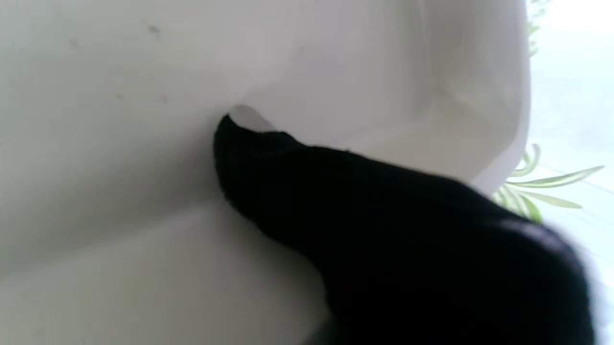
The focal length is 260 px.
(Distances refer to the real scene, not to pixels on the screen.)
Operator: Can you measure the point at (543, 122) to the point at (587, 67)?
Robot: 39mm
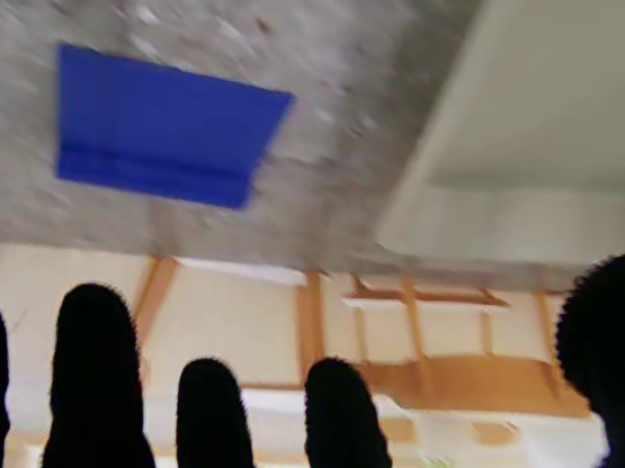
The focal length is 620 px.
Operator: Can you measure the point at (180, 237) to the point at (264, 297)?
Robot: 101mm
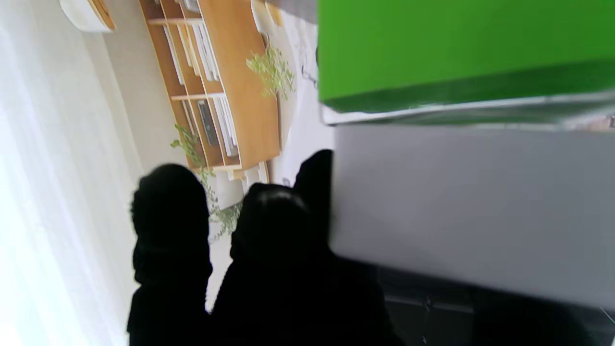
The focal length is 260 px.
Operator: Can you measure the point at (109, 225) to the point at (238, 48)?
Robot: 389mm
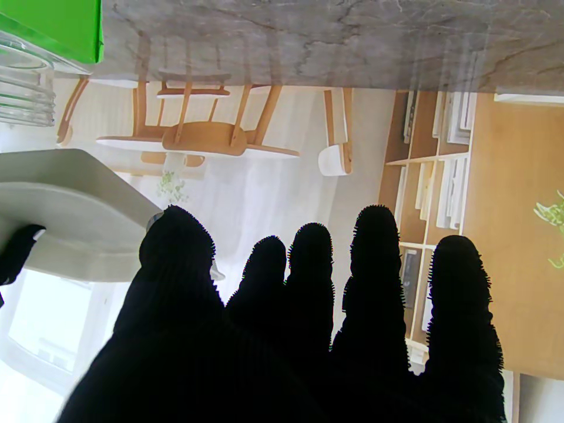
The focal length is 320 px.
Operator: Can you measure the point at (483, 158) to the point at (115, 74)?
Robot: 626mm
